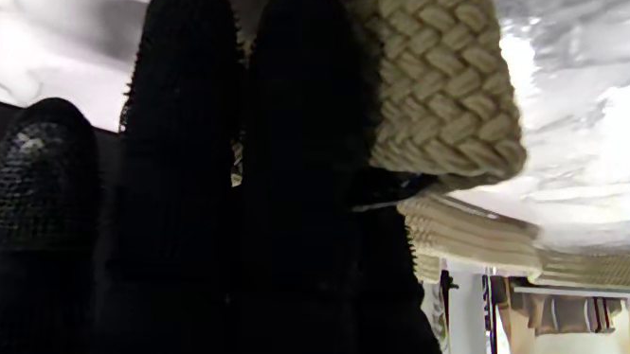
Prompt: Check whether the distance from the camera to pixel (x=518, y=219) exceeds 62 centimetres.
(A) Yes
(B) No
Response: B

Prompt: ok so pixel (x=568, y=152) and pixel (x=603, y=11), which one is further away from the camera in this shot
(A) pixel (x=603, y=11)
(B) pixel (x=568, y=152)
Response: B

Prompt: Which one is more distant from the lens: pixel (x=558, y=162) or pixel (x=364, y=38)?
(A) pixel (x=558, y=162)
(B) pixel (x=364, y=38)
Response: A

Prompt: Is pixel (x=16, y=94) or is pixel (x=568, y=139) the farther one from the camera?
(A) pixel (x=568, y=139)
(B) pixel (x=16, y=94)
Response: A

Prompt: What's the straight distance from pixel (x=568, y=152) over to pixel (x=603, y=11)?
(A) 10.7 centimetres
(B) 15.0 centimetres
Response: A

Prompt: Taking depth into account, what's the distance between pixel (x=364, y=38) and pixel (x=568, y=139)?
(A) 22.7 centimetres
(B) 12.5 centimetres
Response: B

